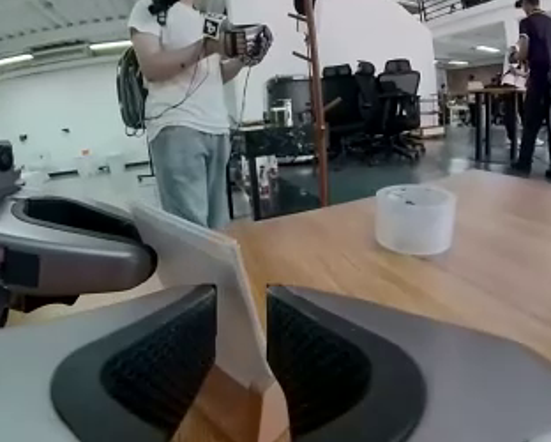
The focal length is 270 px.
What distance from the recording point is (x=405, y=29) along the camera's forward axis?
3326 millimetres

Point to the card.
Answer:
(237, 315)

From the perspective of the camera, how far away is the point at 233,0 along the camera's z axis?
1996mm

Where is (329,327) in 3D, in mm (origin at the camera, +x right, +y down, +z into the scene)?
(16, 33, 83)

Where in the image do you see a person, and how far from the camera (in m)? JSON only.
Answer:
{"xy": [186, 99], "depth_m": 0.874}

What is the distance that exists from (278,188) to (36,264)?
2.197m

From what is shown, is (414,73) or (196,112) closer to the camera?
(196,112)

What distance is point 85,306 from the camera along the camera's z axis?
250mm

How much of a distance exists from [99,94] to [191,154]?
15.672 feet

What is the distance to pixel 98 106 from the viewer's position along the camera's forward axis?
408.3 cm

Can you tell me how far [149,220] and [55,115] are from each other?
5788mm

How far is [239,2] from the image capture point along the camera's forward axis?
2026mm

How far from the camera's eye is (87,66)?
3.698m

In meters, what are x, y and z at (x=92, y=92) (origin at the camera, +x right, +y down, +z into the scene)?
(-3.490, -2.297, 3.933)

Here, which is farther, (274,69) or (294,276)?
(274,69)

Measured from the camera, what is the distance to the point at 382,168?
256.4 centimetres

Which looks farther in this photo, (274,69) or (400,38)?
(400,38)

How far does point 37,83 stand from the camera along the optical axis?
11.097ft

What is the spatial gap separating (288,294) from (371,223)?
0.360 meters

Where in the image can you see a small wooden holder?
(249,412)
